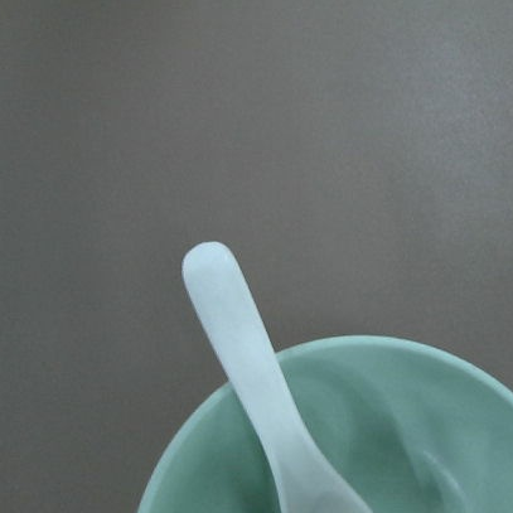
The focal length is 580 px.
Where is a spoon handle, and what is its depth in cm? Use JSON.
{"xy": [214, 281], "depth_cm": 22.3}
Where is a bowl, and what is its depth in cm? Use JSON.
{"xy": [475, 492], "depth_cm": 19.8}
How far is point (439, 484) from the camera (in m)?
0.207
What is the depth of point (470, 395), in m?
0.183
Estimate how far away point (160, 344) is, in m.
0.248
